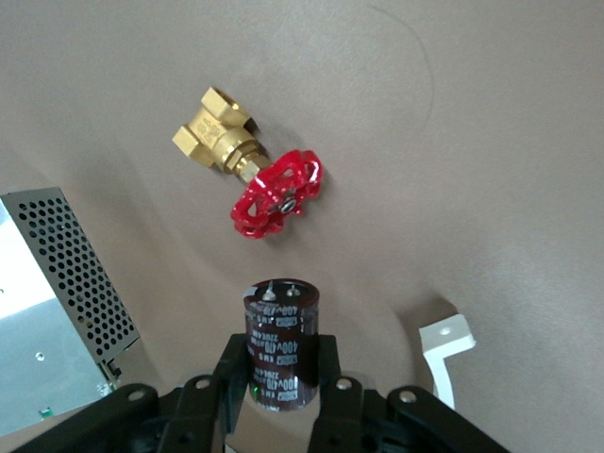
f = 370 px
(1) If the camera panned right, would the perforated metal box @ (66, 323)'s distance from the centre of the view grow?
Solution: yes
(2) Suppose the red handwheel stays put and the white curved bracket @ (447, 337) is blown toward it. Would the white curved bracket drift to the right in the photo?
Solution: no
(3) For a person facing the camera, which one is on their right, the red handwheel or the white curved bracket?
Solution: the red handwheel
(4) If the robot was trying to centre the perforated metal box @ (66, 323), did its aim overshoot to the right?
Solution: yes
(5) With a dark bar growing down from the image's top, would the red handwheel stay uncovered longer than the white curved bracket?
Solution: no
